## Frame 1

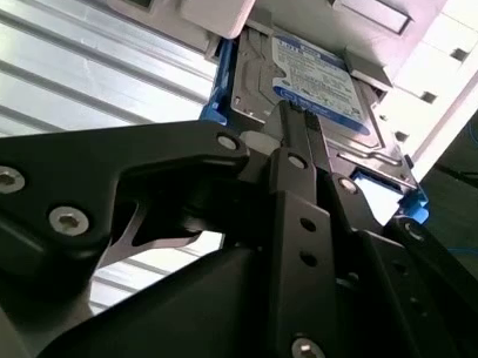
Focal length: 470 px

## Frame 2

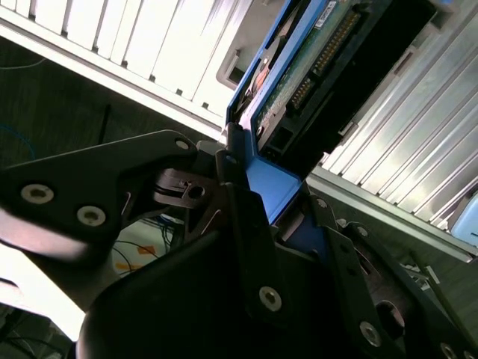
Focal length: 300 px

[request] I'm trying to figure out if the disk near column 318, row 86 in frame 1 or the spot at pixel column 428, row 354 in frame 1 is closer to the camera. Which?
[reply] spot at pixel column 428, row 354 in frame 1
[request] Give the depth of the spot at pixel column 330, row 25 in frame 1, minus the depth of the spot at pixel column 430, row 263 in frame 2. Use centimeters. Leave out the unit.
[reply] -142.7
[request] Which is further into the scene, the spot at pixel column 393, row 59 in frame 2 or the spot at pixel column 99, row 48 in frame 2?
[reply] spot at pixel column 99, row 48 in frame 2
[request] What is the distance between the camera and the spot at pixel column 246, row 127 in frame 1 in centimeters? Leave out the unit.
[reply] 20.7
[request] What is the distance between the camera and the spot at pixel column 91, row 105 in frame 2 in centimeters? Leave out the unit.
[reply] 127.0
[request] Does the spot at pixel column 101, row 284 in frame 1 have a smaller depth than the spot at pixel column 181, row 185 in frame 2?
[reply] No.
